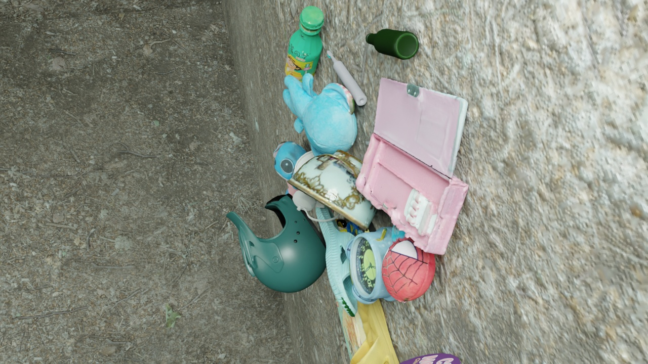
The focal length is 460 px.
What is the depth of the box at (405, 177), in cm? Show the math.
Opposite edges: (455, 96), (418, 247)
Actual size ≈ 20.0 cm
Size in the image = √((455 − 418)² + (247 − 96)²) = 155 px
Distance = focal length × actual size ÷ size in the image = 460 × 20.0 ÷ 155 = 59.4 cm
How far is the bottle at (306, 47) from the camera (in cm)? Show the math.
Opposite edges: (312, 5), (299, 80)
Actual size ≈ 15.5 cm
Size in the image = √((312 − 299)² + (80 − 5)²) = 76 px
Distance = focal length × actual size ÷ size in the image = 460 × 15.5 ÷ 76 = 93.8 cm
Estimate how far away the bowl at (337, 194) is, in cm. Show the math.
Opposite edges: (297, 169), (374, 216)
Actual size ≈ 15.1 cm
Size in the image = √((374 − 297)² + (216 − 169)²) = 90 px
Distance = focal length × actual size ÷ size in the image = 460 × 15.1 ÷ 90 = 77.2 cm
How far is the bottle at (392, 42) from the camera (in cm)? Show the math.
Opposite edges: (366, 35), (418, 50)
Actual size ≈ 6.9 cm
Size in the image = √((418 − 366)² + (50 − 35)²) = 54 px
Distance = focal length × actual size ÷ size in the image = 460 × 6.9 ÷ 54 = 58.8 cm
